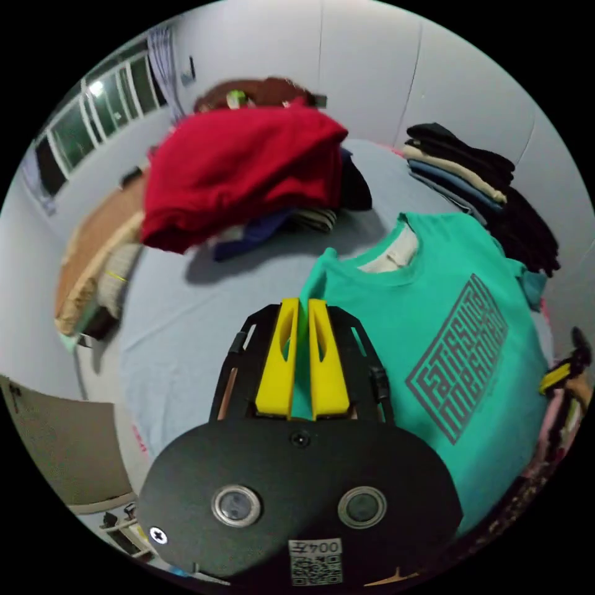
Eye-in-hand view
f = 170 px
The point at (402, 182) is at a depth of 15.1 inches.
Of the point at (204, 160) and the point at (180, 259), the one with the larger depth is the point at (180, 259).
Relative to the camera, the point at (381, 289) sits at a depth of 9.2 inches.
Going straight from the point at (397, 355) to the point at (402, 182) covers 19.2 inches.
